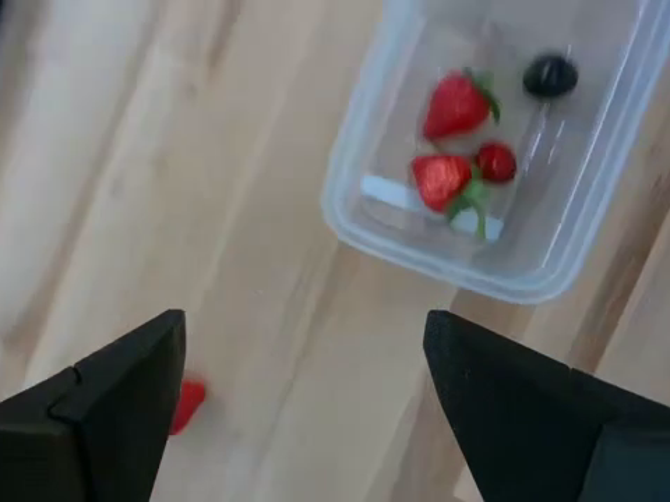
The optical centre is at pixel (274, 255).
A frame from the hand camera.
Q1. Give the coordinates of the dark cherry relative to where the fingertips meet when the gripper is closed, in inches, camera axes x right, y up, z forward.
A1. (5.3, 4.5, 4.9)

